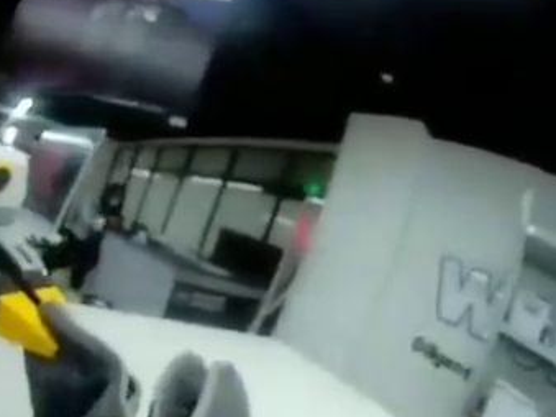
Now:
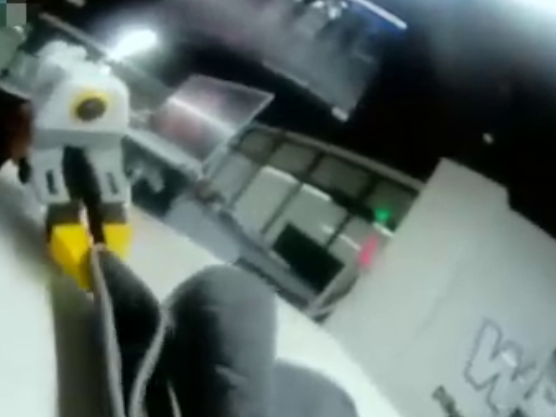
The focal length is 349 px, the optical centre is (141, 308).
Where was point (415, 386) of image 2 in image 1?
[393, 346]
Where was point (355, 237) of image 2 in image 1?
[290, 217]
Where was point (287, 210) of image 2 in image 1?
[218, 215]
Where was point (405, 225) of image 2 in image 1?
[333, 191]
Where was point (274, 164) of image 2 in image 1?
[196, 172]
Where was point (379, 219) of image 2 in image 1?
[310, 192]
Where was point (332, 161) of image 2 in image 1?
[246, 152]
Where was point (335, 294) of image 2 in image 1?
[283, 283]
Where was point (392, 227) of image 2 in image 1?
[322, 196]
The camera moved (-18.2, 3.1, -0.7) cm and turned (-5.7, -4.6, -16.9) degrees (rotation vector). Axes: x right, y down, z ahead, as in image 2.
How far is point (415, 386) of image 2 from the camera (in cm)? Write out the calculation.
In image 1: (393, 346)
Lens distortion: too large to triangulate
Depth ≈ 194.9 cm
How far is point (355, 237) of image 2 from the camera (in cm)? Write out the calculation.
In image 1: (290, 217)
Lens distortion: too large to triangulate
Depth ≈ 329.1 cm
